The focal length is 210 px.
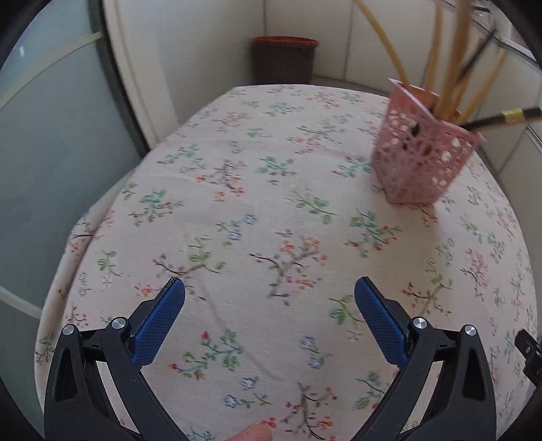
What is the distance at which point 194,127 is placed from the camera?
26.3 centimetres

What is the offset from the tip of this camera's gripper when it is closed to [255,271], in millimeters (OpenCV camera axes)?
(-10, 0, 19)

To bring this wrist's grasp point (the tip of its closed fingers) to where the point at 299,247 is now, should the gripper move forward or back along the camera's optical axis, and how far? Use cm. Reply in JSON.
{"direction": "forward", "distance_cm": 2.9}

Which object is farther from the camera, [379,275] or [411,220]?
[411,220]

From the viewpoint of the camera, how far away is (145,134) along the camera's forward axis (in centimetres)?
23.4

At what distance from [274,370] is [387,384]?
0.272 ft

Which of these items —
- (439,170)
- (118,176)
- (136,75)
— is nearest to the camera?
(439,170)

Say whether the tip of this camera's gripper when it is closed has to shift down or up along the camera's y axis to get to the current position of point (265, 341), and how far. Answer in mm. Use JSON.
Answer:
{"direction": "down", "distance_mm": 43}

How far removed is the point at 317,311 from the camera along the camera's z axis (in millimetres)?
132

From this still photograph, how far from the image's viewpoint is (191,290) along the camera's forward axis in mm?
141

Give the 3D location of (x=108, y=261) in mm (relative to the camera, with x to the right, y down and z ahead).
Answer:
(-152, 35, 151)

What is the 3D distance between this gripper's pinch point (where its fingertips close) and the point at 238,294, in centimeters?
2.8

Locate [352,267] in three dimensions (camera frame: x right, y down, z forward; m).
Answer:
(0.063, 0.034, 0.149)

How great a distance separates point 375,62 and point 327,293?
1075mm

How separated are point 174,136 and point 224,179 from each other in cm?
13.0

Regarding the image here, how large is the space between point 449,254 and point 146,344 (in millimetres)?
242

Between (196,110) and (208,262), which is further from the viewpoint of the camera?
(196,110)

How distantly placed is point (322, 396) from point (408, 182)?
7.24 inches

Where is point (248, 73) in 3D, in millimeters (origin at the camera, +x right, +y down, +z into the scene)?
(-89, -614, 690)

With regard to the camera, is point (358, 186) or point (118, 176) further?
point (118, 176)

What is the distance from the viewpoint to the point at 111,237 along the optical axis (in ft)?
0.537

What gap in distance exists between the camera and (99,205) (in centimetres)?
17.0

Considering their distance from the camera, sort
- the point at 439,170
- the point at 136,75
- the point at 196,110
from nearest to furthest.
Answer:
1. the point at 439,170
2. the point at 136,75
3. the point at 196,110

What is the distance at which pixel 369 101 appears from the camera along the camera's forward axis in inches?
11.23

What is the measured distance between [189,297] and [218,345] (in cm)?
4.2

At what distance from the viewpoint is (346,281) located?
0.469ft

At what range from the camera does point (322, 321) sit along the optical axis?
12.8 centimetres
